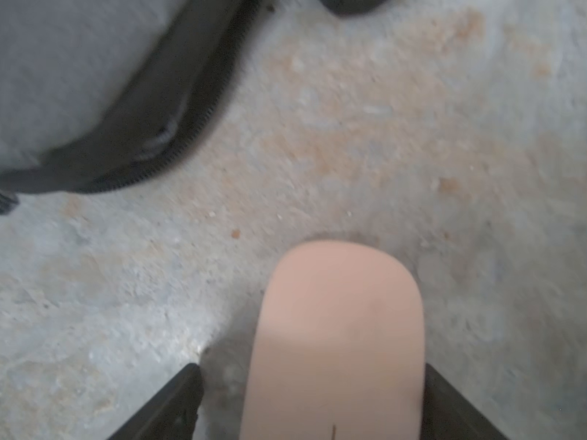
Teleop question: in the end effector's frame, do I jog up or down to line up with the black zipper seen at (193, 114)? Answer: up
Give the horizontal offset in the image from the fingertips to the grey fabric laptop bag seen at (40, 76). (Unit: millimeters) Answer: left by 79
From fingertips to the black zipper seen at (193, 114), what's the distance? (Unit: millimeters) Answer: 101
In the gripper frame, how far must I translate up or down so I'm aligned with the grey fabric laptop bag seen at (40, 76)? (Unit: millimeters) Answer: up by 92
